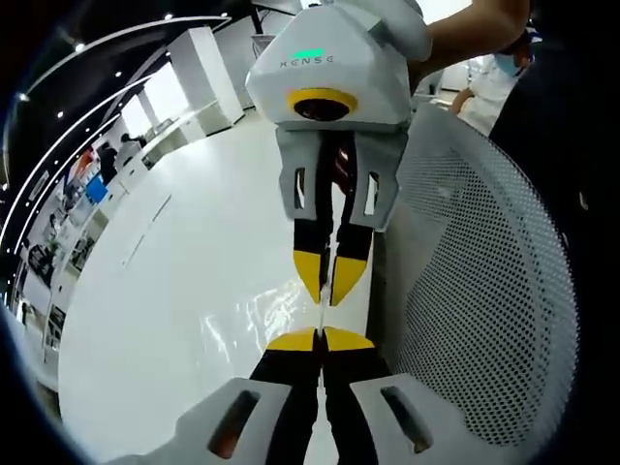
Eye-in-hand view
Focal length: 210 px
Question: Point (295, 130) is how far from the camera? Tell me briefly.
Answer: 118 mm from the camera.

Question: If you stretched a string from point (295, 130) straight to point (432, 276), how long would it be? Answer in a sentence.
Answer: They're about 170 mm apart.

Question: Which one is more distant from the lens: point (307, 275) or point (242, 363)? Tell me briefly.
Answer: Looks like point (242, 363).

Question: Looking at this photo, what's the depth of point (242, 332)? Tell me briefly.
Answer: 217 mm, roughly.

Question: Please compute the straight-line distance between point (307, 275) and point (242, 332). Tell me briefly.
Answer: Close to 140 mm.

